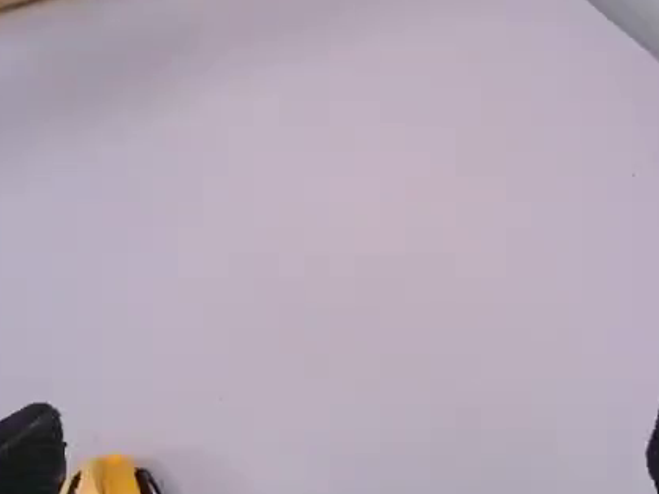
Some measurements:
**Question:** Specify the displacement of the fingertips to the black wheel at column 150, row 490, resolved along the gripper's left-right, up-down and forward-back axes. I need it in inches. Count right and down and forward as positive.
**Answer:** -3.2, +5.1, +3.8

